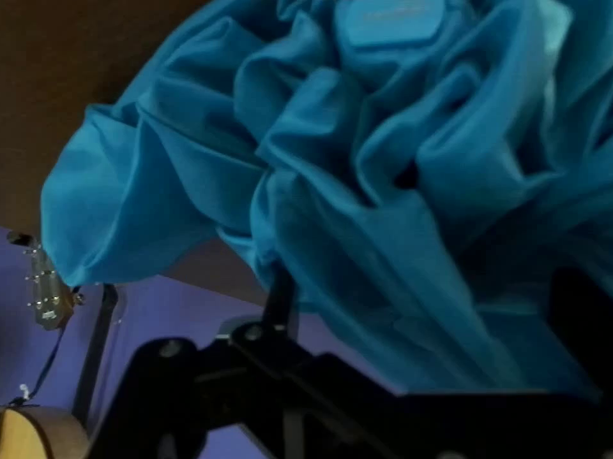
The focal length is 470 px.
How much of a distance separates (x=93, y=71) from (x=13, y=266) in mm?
908

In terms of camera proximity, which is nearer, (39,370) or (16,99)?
(16,99)

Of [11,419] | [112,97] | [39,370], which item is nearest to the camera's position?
[112,97]

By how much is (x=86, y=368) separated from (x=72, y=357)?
0.149 feet

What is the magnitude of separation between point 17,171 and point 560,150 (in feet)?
0.816

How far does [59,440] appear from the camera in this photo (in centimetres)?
58.3

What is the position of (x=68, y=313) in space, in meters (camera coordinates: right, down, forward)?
(-0.327, 0.117, 0.668)

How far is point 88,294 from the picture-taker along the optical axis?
0.741 meters

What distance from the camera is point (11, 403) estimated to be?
25.26 inches

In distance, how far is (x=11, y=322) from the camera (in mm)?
854

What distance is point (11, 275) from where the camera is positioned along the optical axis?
92.5 centimetres

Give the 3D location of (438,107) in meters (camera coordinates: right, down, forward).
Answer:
(0.030, -0.028, 0.104)

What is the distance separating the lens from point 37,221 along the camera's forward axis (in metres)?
0.308

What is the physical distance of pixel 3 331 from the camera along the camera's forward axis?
0.856 meters

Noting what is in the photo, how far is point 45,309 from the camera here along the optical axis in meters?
0.673

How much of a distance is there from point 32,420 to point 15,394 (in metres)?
0.187

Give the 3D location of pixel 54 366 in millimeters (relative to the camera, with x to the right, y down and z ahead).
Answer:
(-375, 205, 725)

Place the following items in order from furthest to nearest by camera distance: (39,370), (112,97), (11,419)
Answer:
(39,370) > (11,419) > (112,97)

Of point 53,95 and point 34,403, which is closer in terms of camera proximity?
point 53,95

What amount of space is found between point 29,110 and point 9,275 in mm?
870

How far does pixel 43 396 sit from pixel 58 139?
629 millimetres

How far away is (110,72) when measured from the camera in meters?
0.174

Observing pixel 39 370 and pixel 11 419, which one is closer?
pixel 11 419
